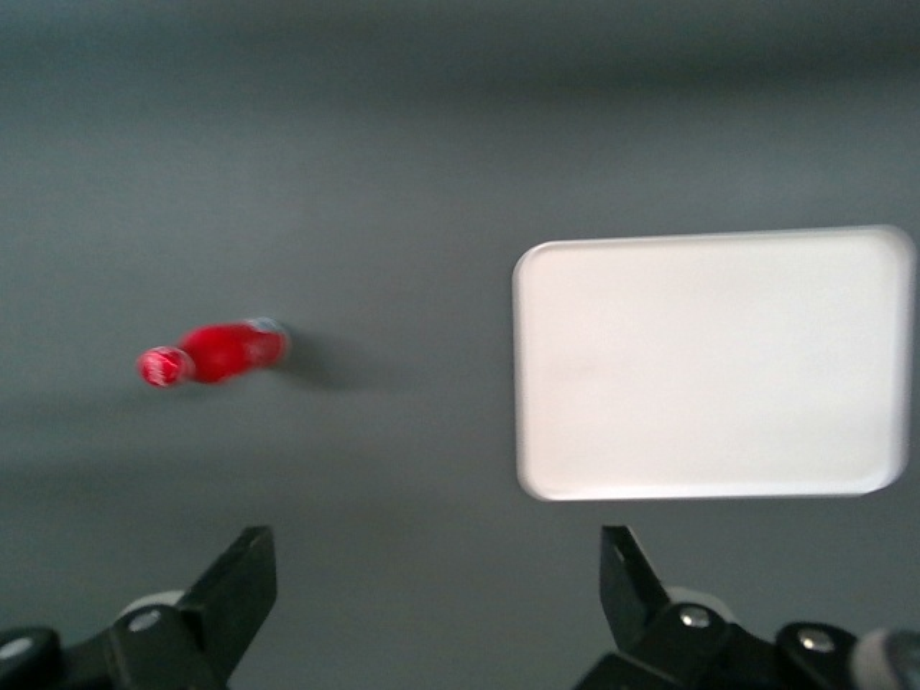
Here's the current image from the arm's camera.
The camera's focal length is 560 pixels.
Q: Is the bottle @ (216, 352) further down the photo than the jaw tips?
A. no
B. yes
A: A
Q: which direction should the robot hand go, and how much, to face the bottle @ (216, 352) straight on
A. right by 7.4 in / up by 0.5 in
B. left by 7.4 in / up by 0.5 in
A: B
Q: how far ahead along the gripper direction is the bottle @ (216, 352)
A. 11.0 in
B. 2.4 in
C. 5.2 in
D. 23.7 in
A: A
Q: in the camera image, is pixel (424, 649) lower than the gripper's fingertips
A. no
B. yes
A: B
